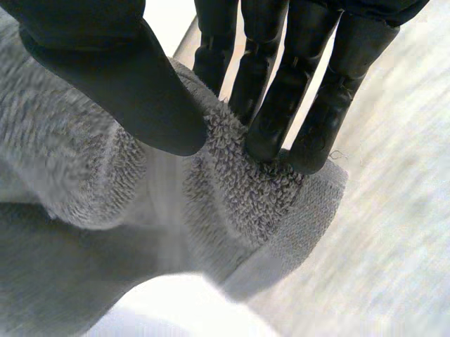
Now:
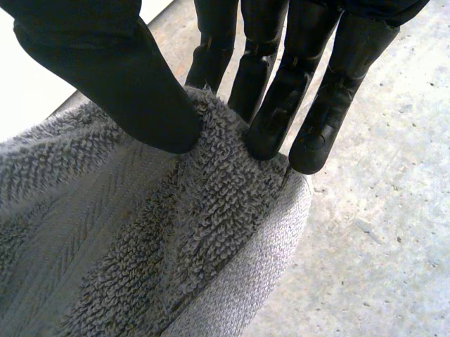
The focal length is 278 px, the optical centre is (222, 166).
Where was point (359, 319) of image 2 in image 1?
out of view
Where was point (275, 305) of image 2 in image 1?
[443, 258]
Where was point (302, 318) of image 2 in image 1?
out of view
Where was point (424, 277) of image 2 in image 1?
out of view
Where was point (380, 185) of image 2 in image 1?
out of view
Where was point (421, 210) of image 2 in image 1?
out of view
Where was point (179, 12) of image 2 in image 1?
out of view
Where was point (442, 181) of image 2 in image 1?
out of view
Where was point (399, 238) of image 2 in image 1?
out of view
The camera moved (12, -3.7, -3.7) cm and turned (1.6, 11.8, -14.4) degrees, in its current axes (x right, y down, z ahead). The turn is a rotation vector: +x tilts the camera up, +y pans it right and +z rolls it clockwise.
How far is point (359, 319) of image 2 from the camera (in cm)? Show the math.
In image 1: out of view, so can't triangulate
Depth ≈ 55.3 cm
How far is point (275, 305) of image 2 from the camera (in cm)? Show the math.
In image 1: (443, 258)
Lens distortion: small
Without the rotation = (443, 258) rotated by (-1.6, -11.8, 14.4) degrees = (338, 295)
Shift in x = 338 − 275 = 63 px
Pixels from centre = 338 − 222 = 116 px
Depth = (focal length × move right − pixels from centre × move ahead) / shift = (278 × 12 − 116 × (-3.7)) / 63 = (3336 − (-429.2)) / 63 = 3765.2 / 63 = 59.8 cm
